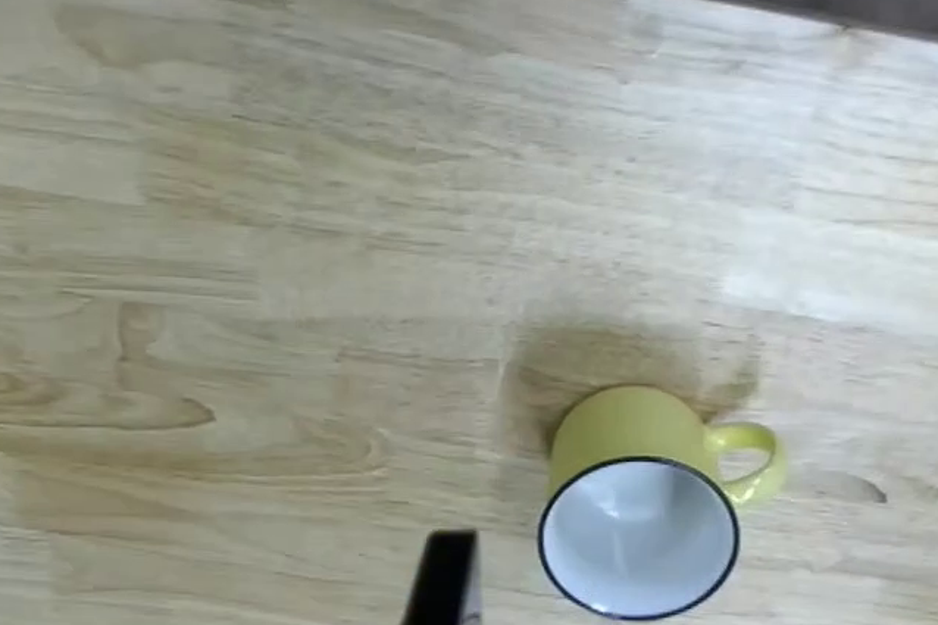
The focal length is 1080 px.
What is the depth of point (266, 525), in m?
0.617
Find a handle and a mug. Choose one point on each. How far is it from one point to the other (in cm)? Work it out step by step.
Handle: at (727, 438), depth: about 55.4 cm
Mug: at (635, 537), depth: about 56.5 cm
Difference in the image plane: about 6.9 cm
Depth difference = 56.5 - 55.4 = 1.1 cm
Straight-line distance = sqrt(difference in the image plane^2 + depth difference^2) = sqrt(6.9^2 + 1.1^2) = 7.0 cm
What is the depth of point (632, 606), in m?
0.546
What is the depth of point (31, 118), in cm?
50.0
